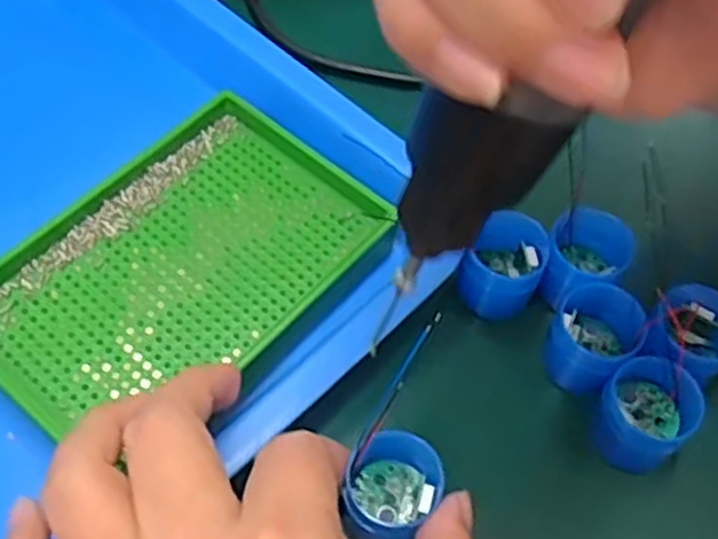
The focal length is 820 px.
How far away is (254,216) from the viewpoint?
1.006 ft

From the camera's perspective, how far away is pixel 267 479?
201 millimetres

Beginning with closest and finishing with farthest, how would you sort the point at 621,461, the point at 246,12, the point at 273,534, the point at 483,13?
1. the point at 483,13
2. the point at 273,534
3. the point at 621,461
4. the point at 246,12

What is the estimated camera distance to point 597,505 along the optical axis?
27.7 cm

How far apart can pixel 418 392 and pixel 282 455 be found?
0.093 metres

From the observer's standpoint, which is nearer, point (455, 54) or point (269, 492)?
point (455, 54)

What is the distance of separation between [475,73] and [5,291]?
202 mm

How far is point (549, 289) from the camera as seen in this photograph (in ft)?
0.968

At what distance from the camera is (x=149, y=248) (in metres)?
0.296

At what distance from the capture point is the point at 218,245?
0.980 feet

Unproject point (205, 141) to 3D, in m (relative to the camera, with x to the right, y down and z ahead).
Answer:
(-0.060, -0.050, 0.323)

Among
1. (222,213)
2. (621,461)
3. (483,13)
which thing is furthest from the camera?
(222,213)

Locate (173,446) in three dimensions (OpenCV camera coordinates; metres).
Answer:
(-0.045, 0.043, 0.201)

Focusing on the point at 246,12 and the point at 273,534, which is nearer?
the point at 273,534

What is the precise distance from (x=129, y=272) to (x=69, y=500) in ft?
0.366

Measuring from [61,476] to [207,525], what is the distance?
0.127 ft

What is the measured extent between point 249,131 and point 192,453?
0.159m

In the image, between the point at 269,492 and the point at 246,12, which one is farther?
the point at 246,12

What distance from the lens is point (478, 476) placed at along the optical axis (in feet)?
0.935

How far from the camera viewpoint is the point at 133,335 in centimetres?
27.7

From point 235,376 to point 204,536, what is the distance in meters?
0.068

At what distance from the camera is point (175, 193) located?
1.015 feet

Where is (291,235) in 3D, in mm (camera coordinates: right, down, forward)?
(-25, -12, 303)
